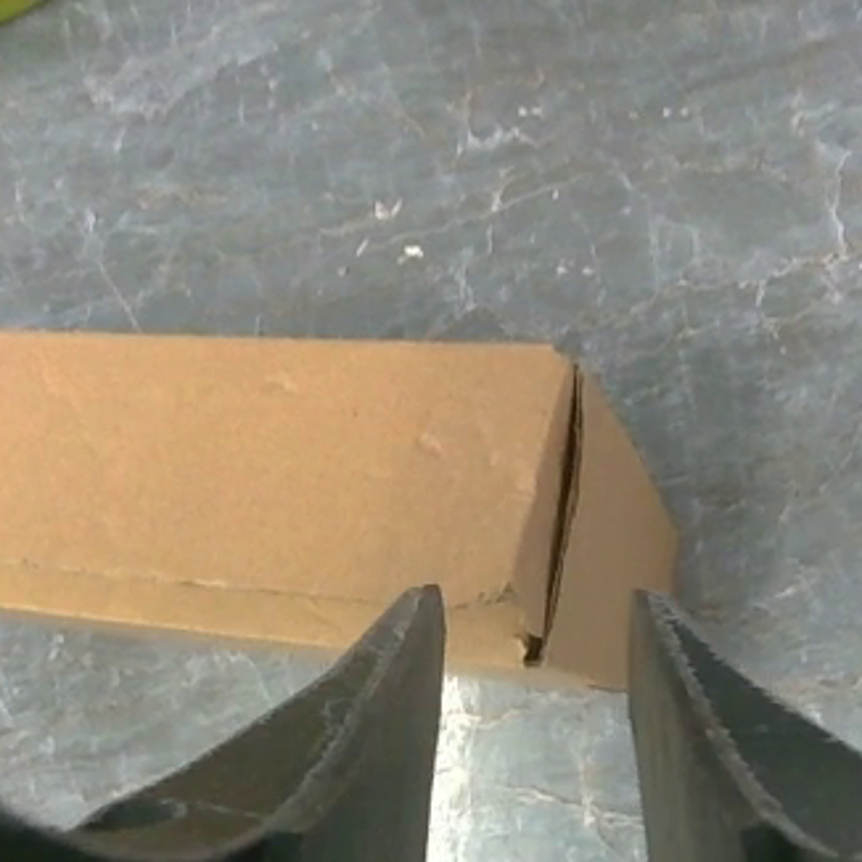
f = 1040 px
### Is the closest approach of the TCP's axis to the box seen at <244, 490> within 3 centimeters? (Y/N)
N.

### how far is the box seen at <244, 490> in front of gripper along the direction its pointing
5.2 centimeters.

